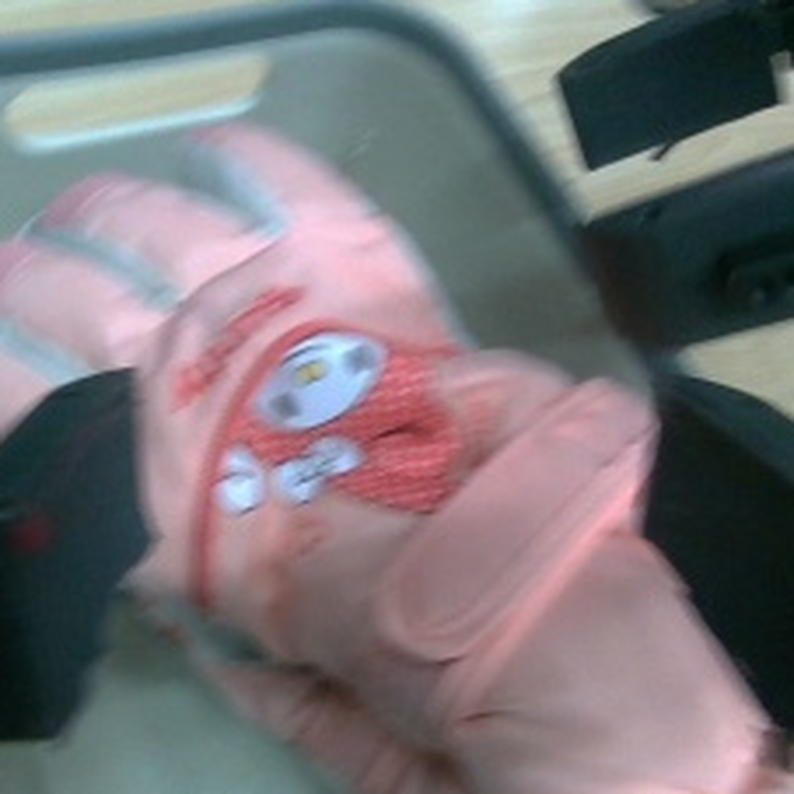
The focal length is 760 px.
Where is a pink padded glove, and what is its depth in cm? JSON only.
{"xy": [393, 480], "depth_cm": 13.0}
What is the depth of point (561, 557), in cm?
11.1
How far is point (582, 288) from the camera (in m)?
0.222
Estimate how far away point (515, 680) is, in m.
0.117
